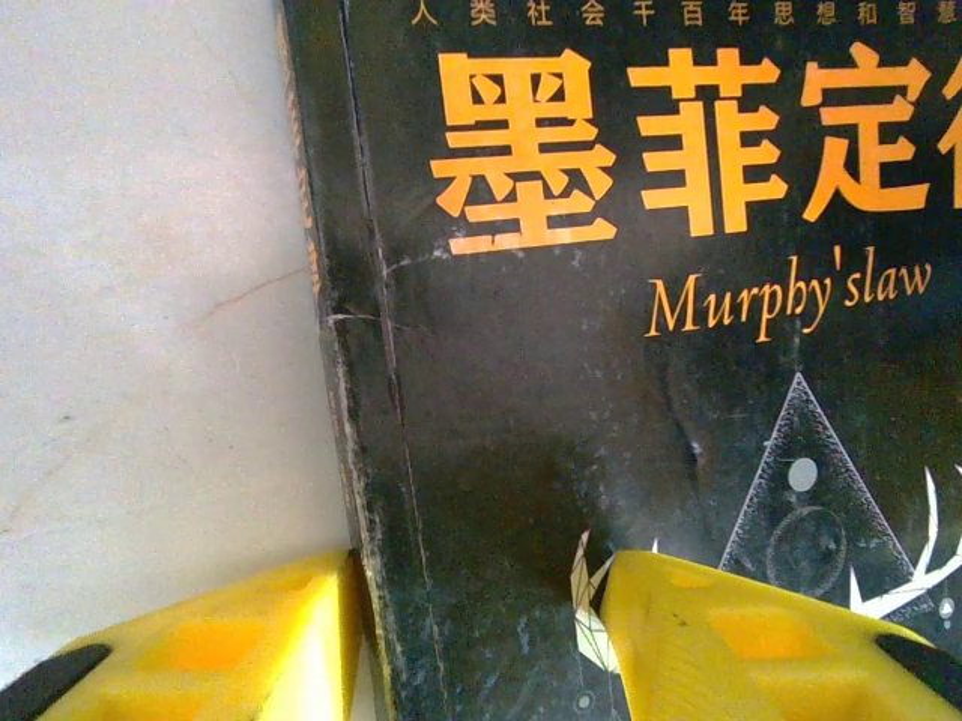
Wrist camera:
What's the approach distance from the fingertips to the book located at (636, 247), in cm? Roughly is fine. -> 2
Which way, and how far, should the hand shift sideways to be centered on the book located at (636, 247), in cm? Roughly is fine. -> right by 2
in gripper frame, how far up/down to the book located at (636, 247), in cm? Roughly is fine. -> up by 5
